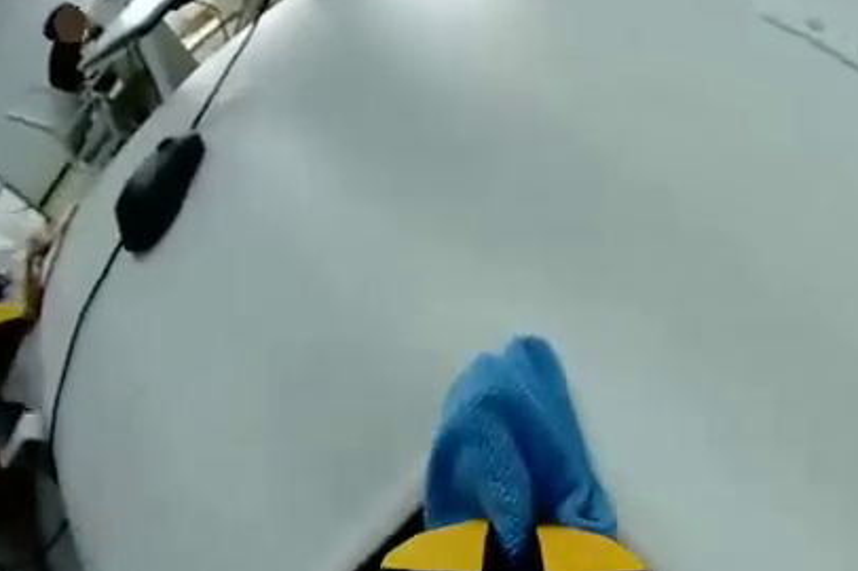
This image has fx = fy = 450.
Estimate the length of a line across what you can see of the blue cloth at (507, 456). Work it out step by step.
Actual size ≈ 4.9 cm
Endpoints: (424, 487), (579, 431)
Size in the image = √((579 − 424)² + (487 − 431)²) = 165 px
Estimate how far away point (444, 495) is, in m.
0.123
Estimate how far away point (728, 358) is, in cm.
13.9
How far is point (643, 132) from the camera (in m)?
0.183
